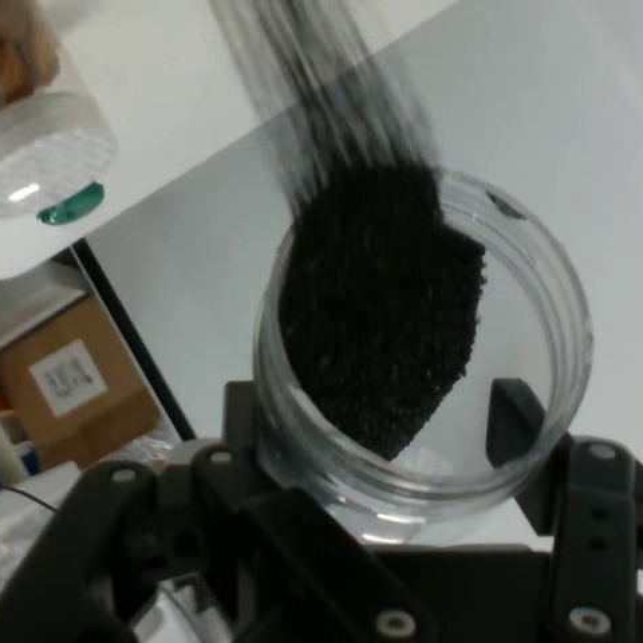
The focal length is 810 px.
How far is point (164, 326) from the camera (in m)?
0.947
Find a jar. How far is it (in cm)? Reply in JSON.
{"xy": [15, 121], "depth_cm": 30.3}
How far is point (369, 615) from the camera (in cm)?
9.2
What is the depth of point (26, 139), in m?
0.302
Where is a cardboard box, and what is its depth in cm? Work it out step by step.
Pixel: (71, 382)
Endpoints: (40, 328), (109, 450)
Apparent size = √((109 − 40)² + (450 − 328)²) = 140 px
Actual size ≈ 22.6 cm
Distance from the camera = focal length × actual size / apparent size = 810 × 22.6 / 140 = 130.8 cm
